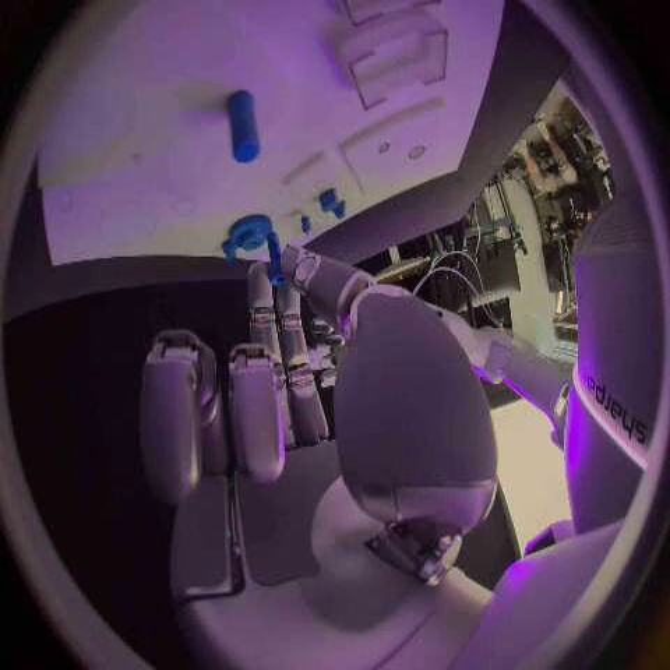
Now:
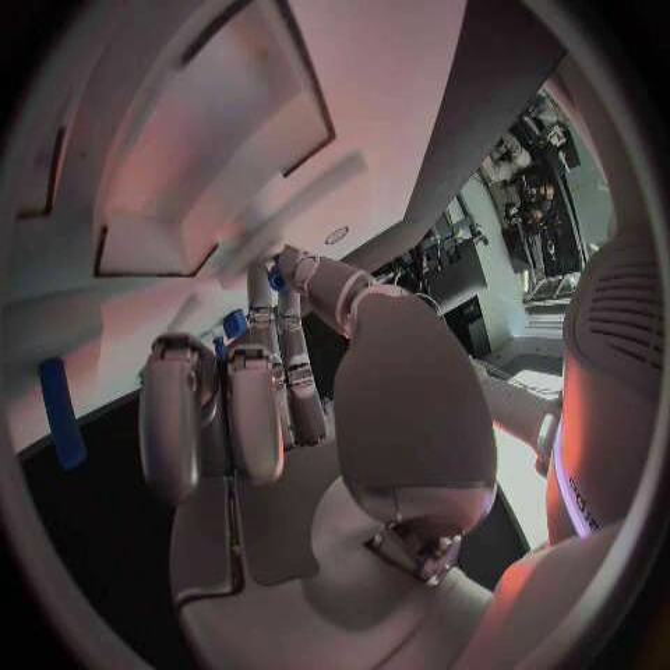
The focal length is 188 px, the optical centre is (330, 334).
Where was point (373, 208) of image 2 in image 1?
[440, 143]
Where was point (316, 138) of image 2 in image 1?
[437, 73]
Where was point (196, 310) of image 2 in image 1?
[312, 167]
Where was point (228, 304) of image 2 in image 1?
[330, 178]
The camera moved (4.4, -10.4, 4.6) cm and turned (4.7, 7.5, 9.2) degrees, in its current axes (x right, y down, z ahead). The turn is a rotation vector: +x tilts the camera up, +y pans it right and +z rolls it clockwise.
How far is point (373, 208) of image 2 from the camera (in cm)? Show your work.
Same point in image 1: (440, 143)
Lens distortion: too large to triangulate
Estimated depth ≈ 14.6 cm
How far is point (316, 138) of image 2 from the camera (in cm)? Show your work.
Same point in image 1: (437, 73)
Lens distortion: too large to triangulate
Estimated depth ≈ 4.0 cm
